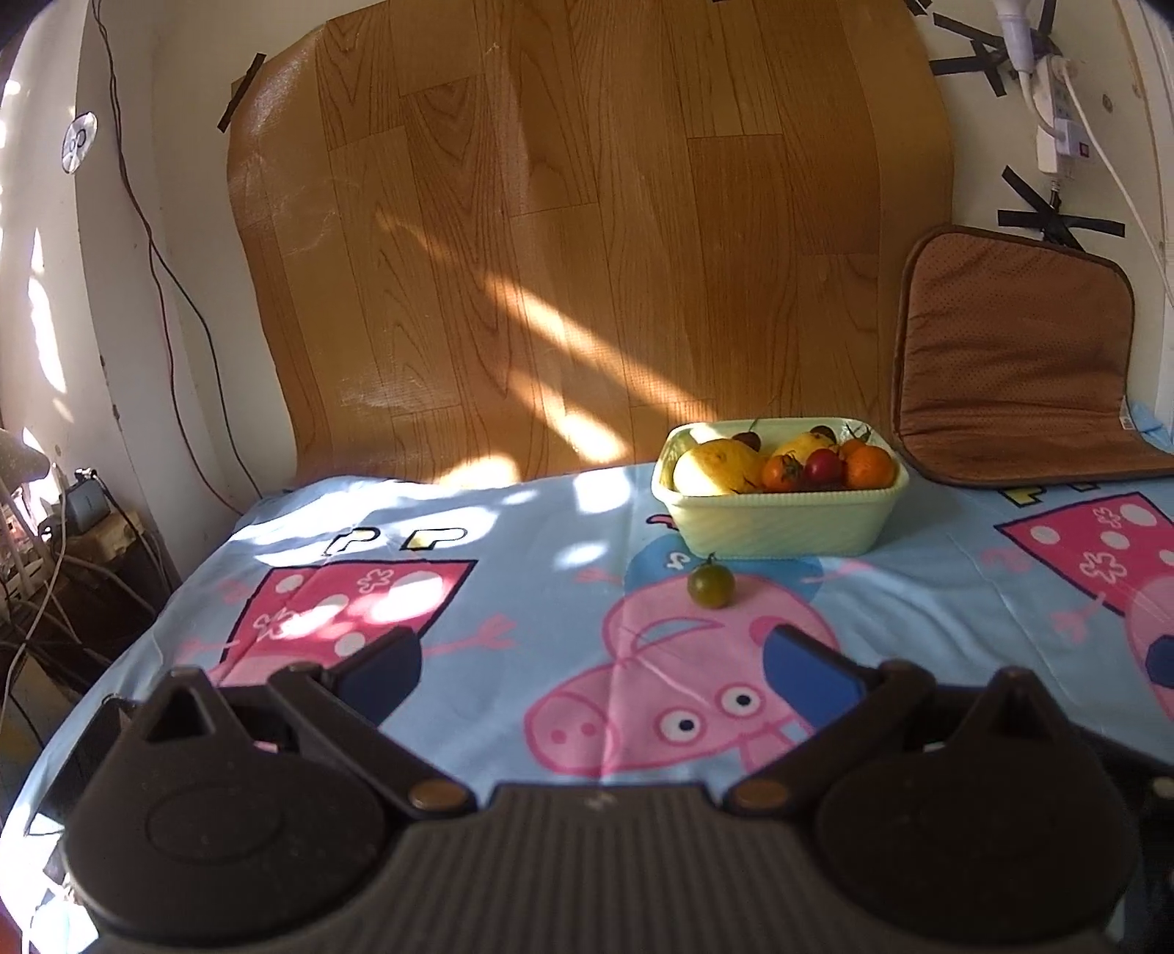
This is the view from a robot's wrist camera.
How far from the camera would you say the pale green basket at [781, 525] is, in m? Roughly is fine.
About 0.33 m.

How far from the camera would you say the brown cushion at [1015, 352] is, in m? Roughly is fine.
About 0.46 m.

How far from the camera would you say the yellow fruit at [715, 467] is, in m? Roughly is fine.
About 0.36 m.

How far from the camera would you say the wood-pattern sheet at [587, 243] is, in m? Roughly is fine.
About 0.48 m.

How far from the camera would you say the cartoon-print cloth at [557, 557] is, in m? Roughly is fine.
About 0.40 m.

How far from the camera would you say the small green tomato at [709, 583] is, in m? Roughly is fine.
About 0.31 m.

